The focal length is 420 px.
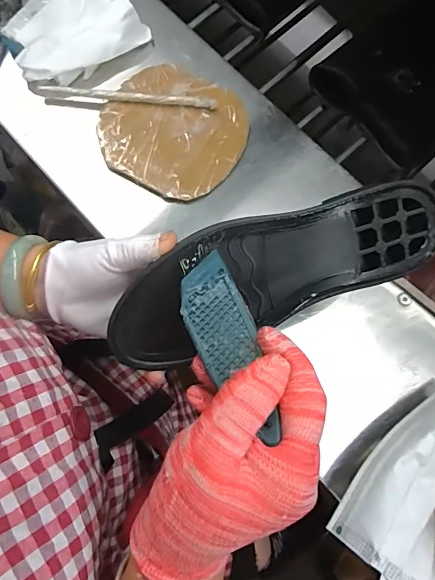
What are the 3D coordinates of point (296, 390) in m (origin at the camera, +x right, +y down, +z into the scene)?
(0.036, 0.046, 0.197)

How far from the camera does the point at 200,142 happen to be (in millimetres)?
444

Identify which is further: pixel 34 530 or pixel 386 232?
pixel 386 232

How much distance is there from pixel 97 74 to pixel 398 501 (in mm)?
515

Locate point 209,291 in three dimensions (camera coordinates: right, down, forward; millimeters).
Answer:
(-5, 1, 252)

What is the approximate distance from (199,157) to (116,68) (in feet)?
0.52

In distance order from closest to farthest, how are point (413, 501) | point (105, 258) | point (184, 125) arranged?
point (105, 258)
point (413, 501)
point (184, 125)

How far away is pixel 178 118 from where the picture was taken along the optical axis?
1.473 ft

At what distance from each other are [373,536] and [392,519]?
0.02 m

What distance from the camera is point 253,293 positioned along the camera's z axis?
0.928ft

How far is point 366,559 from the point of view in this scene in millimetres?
324

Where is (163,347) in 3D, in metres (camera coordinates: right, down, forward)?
(-0.038, 0.040, 0.288)

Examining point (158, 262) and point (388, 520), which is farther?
point (388, 520)

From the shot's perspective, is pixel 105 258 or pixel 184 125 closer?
pixel 105 258

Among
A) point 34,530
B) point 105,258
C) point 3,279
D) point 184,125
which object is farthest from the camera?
point 184,125

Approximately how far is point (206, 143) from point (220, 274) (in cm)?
24.0

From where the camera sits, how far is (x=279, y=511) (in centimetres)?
18.4

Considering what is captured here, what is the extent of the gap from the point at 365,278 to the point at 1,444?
0.822ft

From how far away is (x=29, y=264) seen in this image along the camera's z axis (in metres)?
0.31

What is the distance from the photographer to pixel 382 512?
1.100 ft

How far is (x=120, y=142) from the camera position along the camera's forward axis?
438 millimetres

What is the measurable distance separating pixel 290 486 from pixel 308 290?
0.454 feet

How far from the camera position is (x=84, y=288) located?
0.967 ft
